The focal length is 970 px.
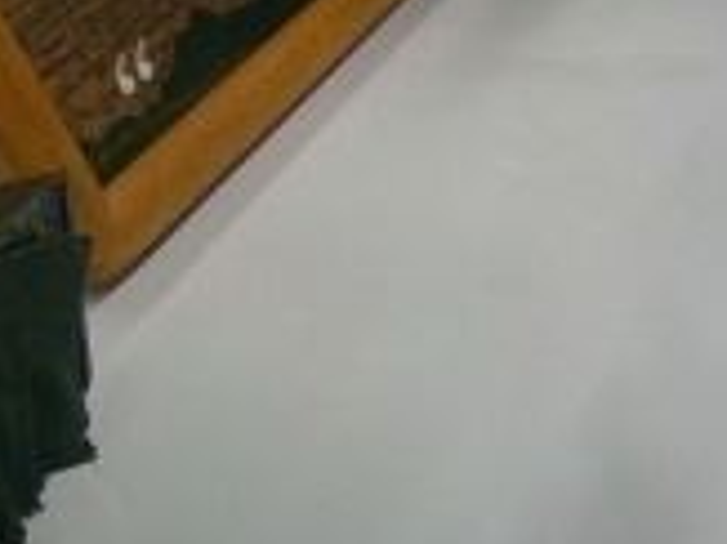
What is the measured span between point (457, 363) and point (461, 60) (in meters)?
0.095

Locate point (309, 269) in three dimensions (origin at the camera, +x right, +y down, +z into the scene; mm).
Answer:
(-10, -1, 196)

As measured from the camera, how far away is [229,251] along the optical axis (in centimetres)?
19.8

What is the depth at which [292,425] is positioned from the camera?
0.172 meters

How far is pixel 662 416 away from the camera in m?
0.175

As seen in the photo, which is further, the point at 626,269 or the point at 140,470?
the point at 626,269

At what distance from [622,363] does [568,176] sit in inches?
2.03

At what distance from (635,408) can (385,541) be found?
52mm

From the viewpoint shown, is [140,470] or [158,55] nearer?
[140,470]

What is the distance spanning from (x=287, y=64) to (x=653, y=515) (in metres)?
0.123

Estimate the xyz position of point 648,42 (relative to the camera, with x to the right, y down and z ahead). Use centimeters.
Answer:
(7.6, -6.1, 25.1)

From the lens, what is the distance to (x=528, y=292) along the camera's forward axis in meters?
0.194

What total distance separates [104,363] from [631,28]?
0.536ft

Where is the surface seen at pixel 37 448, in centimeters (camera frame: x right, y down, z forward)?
(-2.9, 1.5, 8.9)

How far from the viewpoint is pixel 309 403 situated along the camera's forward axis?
175mm

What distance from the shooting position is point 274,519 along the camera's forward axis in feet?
0.526

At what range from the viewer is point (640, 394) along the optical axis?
0.178 m

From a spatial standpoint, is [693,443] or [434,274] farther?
[434,274]

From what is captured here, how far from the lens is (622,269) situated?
198 millimetres

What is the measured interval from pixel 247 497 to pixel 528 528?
0.152 ft

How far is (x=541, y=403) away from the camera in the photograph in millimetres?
176
